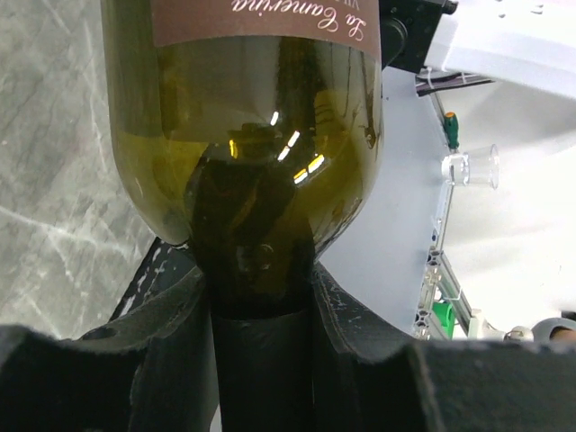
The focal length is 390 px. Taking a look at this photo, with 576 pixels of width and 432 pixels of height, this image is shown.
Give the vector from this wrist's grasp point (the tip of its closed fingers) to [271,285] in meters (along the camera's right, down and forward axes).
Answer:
(0.004, 0.000, -0.048)

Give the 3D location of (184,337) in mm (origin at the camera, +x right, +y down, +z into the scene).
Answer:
(-23, 26, 84)

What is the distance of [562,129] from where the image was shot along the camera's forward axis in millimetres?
855

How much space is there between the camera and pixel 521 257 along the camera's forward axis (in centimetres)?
148.7

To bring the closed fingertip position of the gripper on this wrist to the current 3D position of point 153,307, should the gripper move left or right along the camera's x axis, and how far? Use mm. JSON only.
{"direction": "left", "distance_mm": 24}

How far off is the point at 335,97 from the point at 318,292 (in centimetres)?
5.0

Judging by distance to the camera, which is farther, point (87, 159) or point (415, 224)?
point (415, 224)

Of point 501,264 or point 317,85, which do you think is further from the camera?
point 501,264

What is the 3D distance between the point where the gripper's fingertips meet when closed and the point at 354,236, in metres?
0.37

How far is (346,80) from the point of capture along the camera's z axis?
0.292 ft

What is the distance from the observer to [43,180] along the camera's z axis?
0.22 metres

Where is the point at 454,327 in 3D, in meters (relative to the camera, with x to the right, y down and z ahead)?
(0.348, 0.232, 0.808)

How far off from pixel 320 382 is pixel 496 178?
2.572ft

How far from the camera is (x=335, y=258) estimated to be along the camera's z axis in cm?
46.9

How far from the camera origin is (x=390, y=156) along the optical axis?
59.9 cm

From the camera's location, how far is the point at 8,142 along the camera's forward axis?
0.679 ft

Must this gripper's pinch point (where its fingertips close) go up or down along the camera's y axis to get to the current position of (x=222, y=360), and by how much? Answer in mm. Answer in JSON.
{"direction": "down", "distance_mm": 22}

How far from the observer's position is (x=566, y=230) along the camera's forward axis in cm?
125.2

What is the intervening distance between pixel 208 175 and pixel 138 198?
23 millimetres

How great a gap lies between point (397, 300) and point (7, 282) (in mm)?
529

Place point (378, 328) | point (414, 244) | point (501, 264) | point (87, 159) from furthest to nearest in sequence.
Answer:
1. point (501, 264)
2. point (414, 244)
3. point (87, 159)
4. point (378, 328)

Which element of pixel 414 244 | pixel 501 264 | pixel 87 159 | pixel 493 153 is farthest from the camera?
pixel 501 264

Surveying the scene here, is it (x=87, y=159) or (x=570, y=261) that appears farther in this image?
(x=570, y=261)

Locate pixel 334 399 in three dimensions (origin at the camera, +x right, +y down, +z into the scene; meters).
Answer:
(0.009, 0.035, 0.073)

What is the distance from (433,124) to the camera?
29.84 inches

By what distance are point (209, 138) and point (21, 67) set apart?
0.20 meters

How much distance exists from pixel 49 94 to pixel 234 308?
0.649 feet
